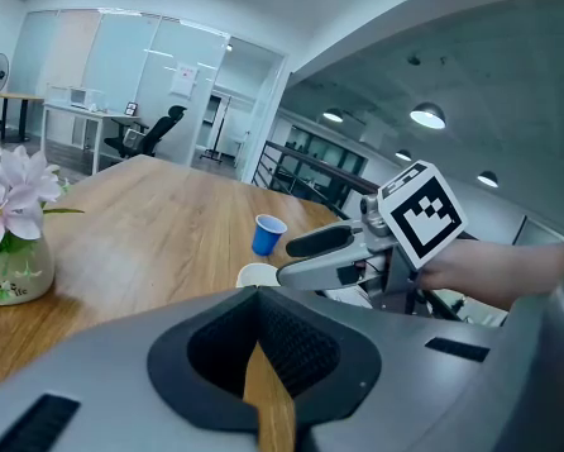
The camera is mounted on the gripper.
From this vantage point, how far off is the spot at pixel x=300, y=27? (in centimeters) It's roughly 207.5 cm from the lens.
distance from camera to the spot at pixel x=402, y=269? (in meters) About 0.165 m.
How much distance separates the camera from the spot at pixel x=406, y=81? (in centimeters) Depth: 248.6 cm.
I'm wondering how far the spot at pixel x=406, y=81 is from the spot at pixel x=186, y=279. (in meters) approx 4.067 m
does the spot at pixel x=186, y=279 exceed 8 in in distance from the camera Yes.
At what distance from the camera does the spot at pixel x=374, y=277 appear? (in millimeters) Depth: 207 mm.
